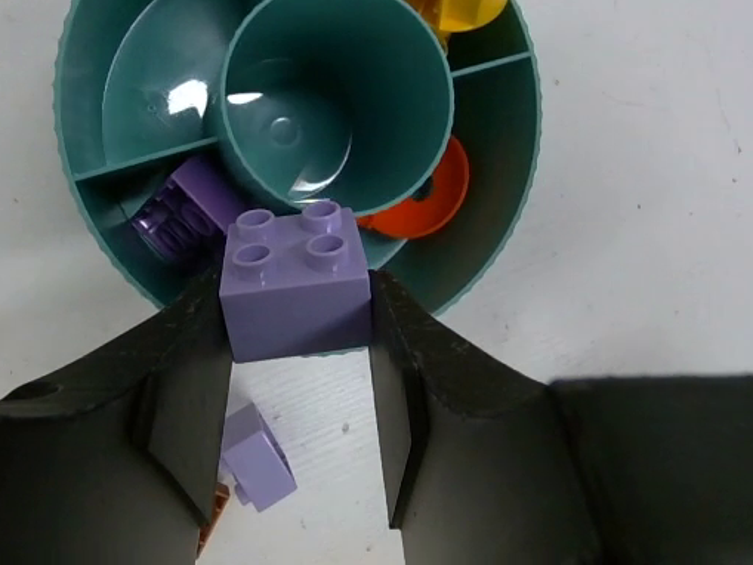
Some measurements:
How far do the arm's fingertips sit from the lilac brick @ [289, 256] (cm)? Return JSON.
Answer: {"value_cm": 1.7}
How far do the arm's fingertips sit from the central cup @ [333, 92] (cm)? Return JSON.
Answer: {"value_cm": 10.3}
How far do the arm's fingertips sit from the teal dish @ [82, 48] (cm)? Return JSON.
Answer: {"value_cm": 9.8}
